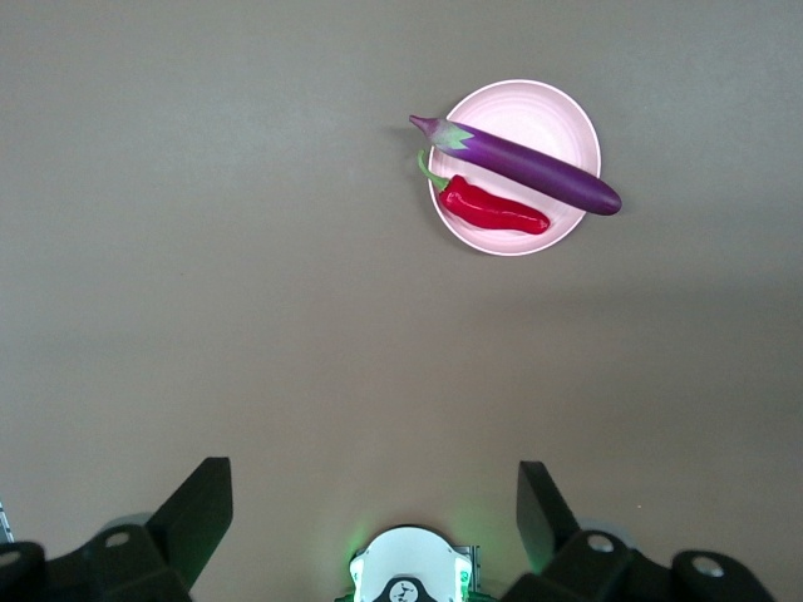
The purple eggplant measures 36 mm across.
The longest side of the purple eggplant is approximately 251 mm.
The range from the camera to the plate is 557 mm.
